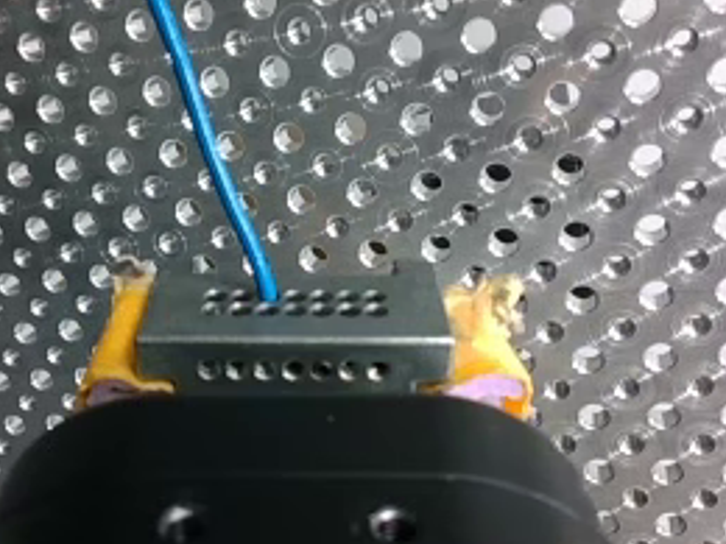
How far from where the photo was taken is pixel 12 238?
29.5 cm

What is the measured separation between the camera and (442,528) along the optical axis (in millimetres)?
72

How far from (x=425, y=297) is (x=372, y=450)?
4.6cm

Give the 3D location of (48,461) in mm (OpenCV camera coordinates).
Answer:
(-30, 18, 79)

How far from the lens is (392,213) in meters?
0.259

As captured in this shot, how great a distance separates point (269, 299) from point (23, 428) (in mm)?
254

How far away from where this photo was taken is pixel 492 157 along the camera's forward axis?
0.804 feet

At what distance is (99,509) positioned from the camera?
0.238ft

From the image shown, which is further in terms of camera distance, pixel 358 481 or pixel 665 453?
pixel 665 453

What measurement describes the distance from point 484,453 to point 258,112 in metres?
0.193

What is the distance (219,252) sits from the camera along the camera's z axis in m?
0.277

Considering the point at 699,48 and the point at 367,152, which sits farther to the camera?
the point at 367,152

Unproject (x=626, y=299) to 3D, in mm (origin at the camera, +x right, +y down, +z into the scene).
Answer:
(77, 8, 253)

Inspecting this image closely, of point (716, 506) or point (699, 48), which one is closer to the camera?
point (699, 48)

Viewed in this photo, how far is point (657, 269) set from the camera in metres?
0.248

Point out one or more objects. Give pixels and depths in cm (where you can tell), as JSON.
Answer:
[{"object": "blue cable", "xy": [196, 107]}, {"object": "grey metal connector", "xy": [289, 316], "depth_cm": 11.8}]

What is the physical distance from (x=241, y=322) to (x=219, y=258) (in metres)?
0.165

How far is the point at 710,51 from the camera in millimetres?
222
